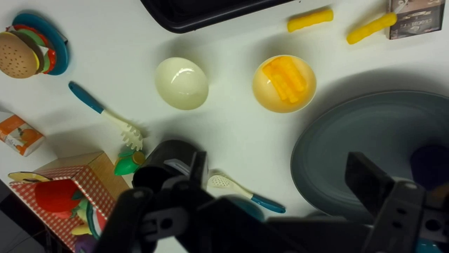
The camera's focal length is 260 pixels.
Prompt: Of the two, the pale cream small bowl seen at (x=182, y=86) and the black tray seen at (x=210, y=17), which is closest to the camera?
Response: The black tray

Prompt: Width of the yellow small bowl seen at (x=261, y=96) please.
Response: 8.1 cm

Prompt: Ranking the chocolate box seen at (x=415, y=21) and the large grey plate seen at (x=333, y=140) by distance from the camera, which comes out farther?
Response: The large grey plate

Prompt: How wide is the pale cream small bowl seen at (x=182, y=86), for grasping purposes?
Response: 8.0 cm

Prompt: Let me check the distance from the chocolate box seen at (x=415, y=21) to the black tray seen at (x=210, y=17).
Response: 22.5 cm

